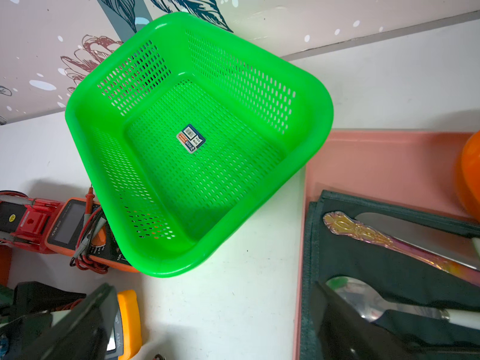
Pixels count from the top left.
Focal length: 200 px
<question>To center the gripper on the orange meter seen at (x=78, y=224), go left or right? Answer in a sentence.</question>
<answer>With respect to the fingers, the orange meter seen at (x=78, y=224) is located on the left.</answer>
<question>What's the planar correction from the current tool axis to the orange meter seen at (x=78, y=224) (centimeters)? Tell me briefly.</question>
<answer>Go 20.5 cm left and 10.9 cm down.</answer>
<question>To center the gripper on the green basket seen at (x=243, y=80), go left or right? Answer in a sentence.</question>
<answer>With respect to the fingers, the green basket seen at (x=243, y=80) is located on the right.</answer>
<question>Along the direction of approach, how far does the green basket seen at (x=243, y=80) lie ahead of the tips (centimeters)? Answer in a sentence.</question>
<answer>The remaining forward travel before the fingers are even with the green basket seen at (x=243, y=80) is 27.1 cm.</answer>
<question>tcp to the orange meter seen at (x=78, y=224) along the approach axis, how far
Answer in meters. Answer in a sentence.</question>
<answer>The orange meter seen at (x=78, y=224) lies ahead of the gripper tips, along the gripper axis, by 0.182 m.</answer>
